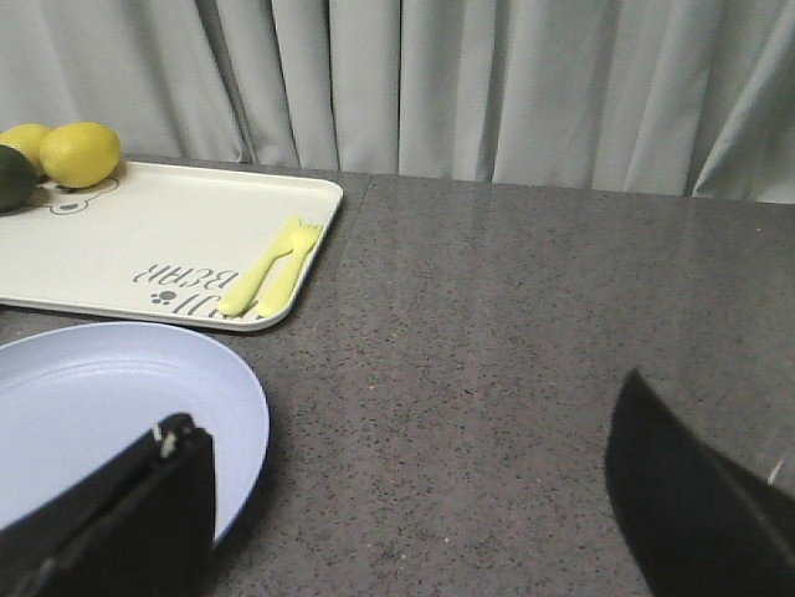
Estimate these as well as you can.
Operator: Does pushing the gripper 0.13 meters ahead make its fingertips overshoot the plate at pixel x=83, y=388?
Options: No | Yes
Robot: No
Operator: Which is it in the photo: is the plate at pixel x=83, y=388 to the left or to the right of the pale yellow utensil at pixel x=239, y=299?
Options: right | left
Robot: left
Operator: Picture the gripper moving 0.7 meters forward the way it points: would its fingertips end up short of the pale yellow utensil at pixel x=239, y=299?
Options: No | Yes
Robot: No
